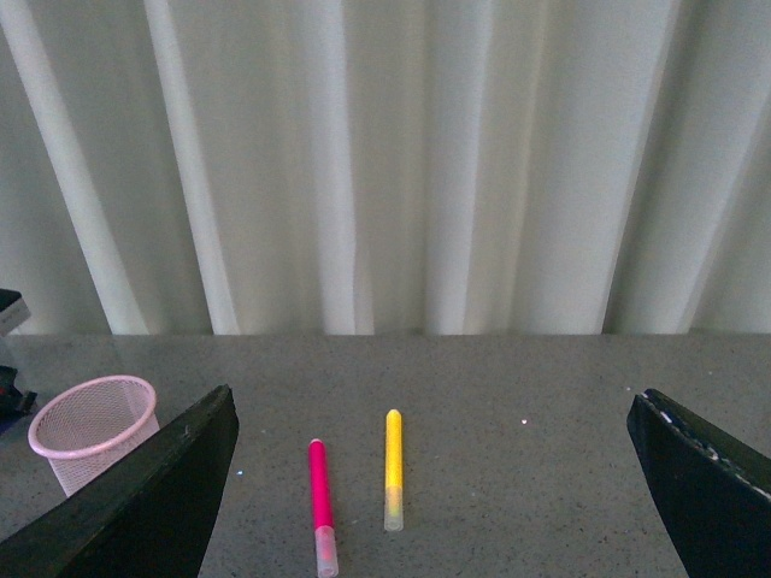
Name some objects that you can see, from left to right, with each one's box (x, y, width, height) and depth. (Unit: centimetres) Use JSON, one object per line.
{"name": "pink plastic basket", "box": [28, 376, 131, 120], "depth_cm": 40.7}
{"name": "pink marker", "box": [308, 438, 31, 140], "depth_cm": 36.2}
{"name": "yellow marker", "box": [384, 409, 20, 122], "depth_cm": 42.4}

